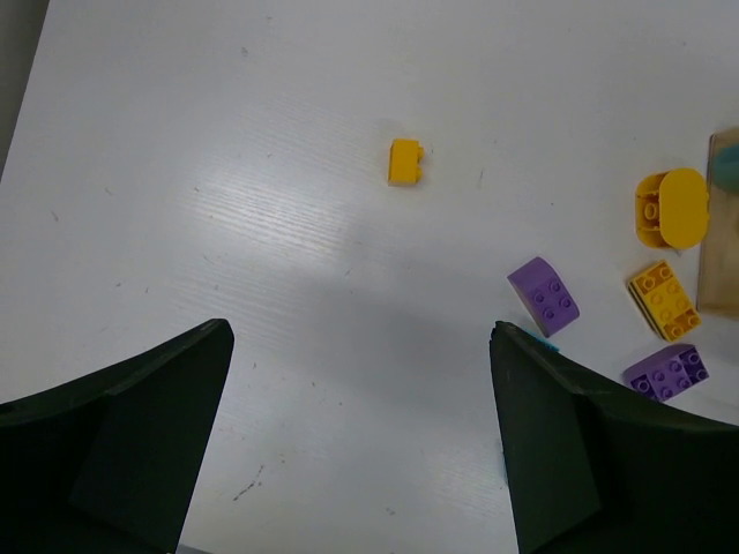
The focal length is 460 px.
If you pan a magnifier downward starting at the photo's top edge, which of the studded yellow brick at (407, 152) or the square purple brick at (537, 283) does it pass over first? the studded yellow brick
If the camera were level and pointing due south, would the square purple brick at (537, 283) be toward the east or west? west
If the square purple brick at (537, 283) should be pushed toward the studded yellow brick at (407, 152), do the fingers go on its right or left side in the camera image? right
With pixel rows counted downward from the top edge, which has the larger row number, the studded yellow brick at (407, 152) or the square purple brick at (537, 283)? the square purple brick
